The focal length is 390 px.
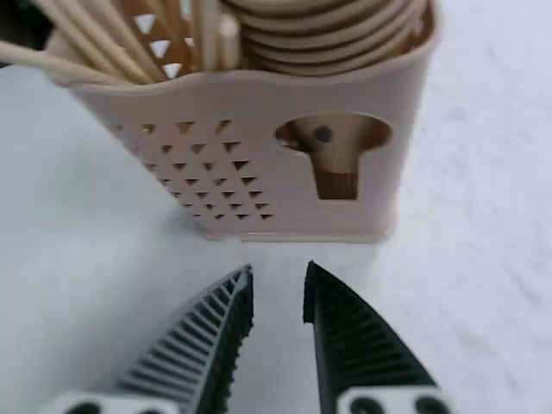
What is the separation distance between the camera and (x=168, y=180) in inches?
8.55

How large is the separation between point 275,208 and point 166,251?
0.104 meters

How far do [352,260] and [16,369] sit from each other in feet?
0.830

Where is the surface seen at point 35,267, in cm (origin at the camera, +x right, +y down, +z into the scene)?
(-19.4, 4.8, 31.5)

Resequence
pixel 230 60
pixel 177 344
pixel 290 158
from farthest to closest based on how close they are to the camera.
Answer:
pixel 290 158
pixel 230 60
pixel 177 344

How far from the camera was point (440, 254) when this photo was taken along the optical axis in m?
0.246

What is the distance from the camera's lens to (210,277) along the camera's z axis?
0.276 m

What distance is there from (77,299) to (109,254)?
0.129ft

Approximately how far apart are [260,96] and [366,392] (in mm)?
108

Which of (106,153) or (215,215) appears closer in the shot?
(215,215)

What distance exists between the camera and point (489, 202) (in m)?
0.252

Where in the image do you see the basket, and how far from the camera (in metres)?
[260,181], 0.208 metres

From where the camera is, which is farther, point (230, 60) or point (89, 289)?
point (89, 289)

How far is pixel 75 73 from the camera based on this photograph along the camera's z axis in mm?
157

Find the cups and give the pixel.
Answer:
[328, 34]

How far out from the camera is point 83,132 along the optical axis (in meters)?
0.365

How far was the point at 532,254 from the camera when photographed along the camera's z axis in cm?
23.4

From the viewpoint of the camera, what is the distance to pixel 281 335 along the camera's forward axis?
248 mm

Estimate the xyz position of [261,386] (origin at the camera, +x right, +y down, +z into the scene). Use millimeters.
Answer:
(-9, 109, 238)
